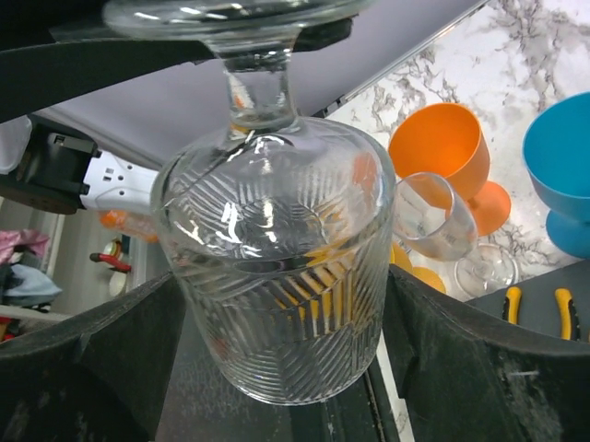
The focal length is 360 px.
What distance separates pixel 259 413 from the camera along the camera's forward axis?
21.08 inches

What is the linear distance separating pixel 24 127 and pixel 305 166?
1.285 feet

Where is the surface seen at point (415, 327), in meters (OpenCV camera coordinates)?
(0.034, 0.030, 0.105)

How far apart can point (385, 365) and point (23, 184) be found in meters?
0.461

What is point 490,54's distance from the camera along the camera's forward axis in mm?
506

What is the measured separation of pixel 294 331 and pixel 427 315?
0.035m

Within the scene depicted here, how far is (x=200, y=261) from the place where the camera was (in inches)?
3.26

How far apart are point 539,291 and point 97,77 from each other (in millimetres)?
385

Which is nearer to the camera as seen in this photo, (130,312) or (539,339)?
(539,339)

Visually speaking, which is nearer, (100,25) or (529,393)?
(529,393)

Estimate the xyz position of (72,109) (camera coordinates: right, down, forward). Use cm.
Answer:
(-40.6, -20.6, 64.3)

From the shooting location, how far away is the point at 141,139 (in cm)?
72.4

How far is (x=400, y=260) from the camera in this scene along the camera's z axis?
32.5cm

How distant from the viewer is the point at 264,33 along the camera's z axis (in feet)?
0.227

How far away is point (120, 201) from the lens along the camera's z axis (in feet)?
1.385

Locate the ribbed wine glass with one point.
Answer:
(277, 258)

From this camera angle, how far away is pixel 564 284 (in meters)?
0.329

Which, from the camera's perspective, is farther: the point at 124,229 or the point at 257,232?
the point at 124,229
